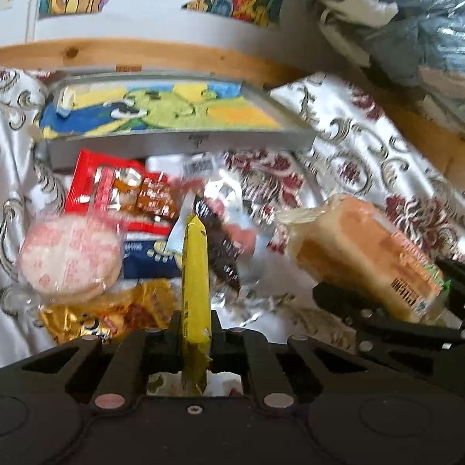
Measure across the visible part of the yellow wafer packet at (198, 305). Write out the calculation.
Actual span ≈ 1.1 cm
Edge pixels: (182, 305), (210, 305)
Span in the image = 210 − 182 = 28 px
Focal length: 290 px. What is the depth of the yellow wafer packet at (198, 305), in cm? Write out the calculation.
Distance = focal length × actual span ÷ span in the image = 290 × 1.1 ÷ 28 = 11.4 cm
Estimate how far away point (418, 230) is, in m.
0.28
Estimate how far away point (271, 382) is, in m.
0.07
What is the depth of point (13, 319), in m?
0.17
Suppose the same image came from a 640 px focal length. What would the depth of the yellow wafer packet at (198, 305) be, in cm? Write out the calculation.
Distance = focal length × actual span ÷ span in the image = 640 × 1.1 ÷ 28 = 25.1 cm
